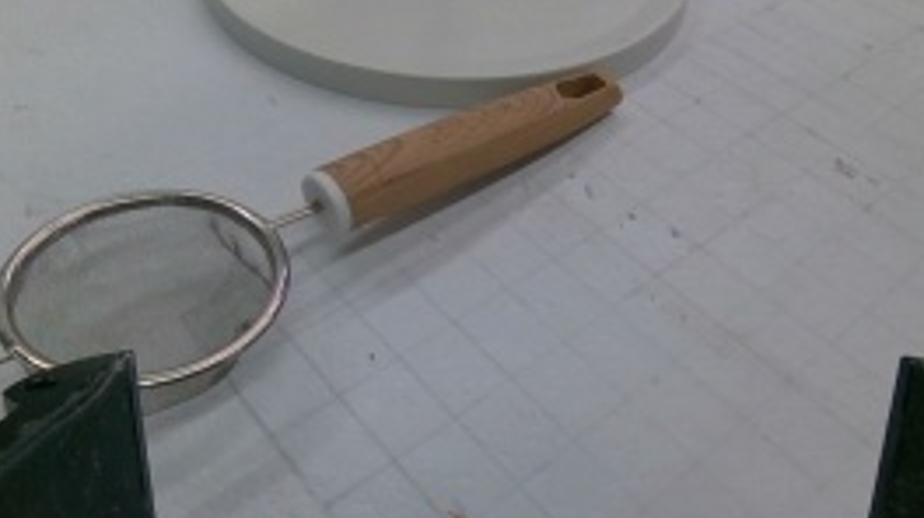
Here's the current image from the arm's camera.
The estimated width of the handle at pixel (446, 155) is 2.0 centimetres.
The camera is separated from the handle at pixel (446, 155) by 22.4 centimetres.
